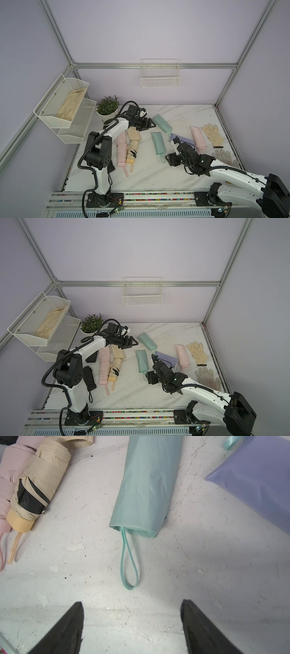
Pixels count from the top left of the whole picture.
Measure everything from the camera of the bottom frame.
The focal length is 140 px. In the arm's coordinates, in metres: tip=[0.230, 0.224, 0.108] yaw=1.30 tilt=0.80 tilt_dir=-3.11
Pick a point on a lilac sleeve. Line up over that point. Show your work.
Lilac sleeve: at (284, 486)
Where the gripper would land: (153, 593)
Offset right in the picture ~ 0.131 m
Offset up in the picture ~ 0.097 m
Picture right, in the arm's axes = (cos(yaw), sin(yaw)) = (cos(1.30), sin(1.30)) = (0.267, 0.964)
Picture up, in the arm's axes = (-sin(yaw), cos(yaw)) = (-0.964, 0.267)
Move = offset right * picture right + offset up * picture up = 0.131 * (0.267, 0.964) + 0.097 * (-0.964, 0.267) = (-0.059, 0.152) m
Goal = tip + move = (0.230, 0.224) + (-0.059, 0.152) = (0.171, 0.376) m
Distance to move = sqrt((-0.059)**2 + 0.152**2) = 0.163 m
Lined up before the move (within 0.02 m)? 0.163 >= 0.02, so no
